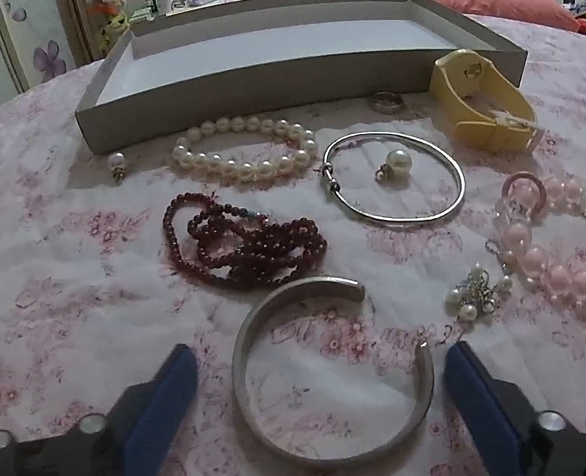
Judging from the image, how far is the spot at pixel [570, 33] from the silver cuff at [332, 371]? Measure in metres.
0.659
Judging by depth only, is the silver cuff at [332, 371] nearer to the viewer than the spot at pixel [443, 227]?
Yep
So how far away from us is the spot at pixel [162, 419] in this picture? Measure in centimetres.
8.3
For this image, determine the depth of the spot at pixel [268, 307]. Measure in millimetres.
130
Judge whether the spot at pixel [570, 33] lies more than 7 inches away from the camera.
Yep
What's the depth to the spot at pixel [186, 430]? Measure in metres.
0.105
